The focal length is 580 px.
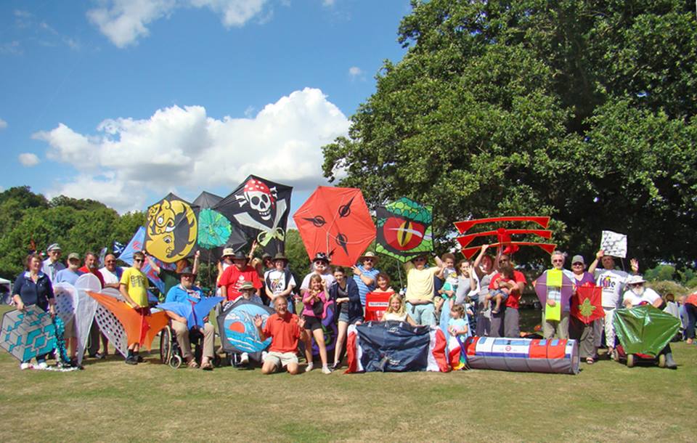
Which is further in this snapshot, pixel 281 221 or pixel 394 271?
pixel 394 271

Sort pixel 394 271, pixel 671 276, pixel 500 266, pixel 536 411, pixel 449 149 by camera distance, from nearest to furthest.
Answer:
pixel 536 411 → pixel 500 266 → pixel 449 149 → pixel 671 276 → pixel 394 271

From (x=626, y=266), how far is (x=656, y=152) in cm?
740

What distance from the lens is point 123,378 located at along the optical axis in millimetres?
8148

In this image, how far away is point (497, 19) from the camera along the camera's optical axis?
699 inches

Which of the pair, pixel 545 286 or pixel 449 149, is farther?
pixel 449 149

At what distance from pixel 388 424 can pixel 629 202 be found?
13.8 meters

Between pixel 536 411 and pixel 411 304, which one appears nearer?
pixel 536 411

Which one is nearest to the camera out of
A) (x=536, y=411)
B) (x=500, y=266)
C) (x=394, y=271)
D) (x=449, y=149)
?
(x=536, y=411)

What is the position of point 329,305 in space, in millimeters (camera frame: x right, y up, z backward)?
(-311, -1357, -9352)

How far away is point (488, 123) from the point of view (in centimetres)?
1488

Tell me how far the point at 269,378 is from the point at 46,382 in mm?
3006

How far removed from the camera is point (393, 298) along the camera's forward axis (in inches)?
366

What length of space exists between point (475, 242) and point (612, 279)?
746 cm

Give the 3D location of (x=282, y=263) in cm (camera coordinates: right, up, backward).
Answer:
(-113, -73, -998)

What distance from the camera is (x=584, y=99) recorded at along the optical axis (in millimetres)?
16109

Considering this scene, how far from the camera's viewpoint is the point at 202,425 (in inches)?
223

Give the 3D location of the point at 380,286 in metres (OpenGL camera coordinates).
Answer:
(0.54, -1.08, -9.59)

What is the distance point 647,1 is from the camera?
14.6m

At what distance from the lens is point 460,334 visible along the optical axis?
9000 mm

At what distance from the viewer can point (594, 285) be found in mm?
9633

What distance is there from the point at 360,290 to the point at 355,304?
13.4 inches

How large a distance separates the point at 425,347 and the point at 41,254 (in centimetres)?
636
